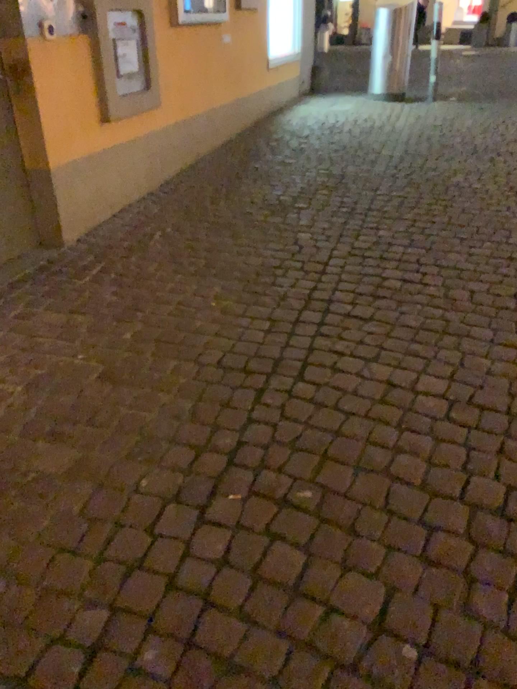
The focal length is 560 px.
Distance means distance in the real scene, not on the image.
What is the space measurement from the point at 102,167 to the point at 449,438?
8.74 feet

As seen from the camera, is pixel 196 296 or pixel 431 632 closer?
pixel 431 632

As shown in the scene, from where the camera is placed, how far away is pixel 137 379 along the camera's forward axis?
208 centimetres

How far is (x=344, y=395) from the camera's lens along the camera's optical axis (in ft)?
6.47

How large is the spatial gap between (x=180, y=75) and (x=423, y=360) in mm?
3263

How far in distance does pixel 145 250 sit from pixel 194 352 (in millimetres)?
1102

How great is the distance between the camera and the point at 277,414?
1905 mm

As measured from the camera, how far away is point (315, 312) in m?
2.51

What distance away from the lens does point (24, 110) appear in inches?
113

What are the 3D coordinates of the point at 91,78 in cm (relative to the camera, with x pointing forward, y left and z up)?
(319, 94, 147)

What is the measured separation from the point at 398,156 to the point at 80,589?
4.42 meters

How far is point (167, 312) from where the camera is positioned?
2518 millimetres

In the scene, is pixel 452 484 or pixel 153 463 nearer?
pixel 452 484

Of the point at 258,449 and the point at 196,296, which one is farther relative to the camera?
the point at 196,296

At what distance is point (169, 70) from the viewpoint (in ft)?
13.6

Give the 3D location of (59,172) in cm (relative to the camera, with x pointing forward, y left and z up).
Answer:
(303, 107, 89)

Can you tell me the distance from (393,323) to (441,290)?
0.39 meters

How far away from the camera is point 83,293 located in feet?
8.79

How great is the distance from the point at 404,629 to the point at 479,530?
36cm

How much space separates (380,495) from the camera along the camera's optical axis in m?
1.57

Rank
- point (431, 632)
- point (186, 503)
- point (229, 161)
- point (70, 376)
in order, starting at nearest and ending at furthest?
point (431, 632)
point (186, 503)
point (70, 376)
point (229, 161)

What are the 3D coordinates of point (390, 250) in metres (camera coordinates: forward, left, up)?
(3.09, -0.73, 0.48)

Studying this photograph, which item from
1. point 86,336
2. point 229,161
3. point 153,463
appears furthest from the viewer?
point 229,161
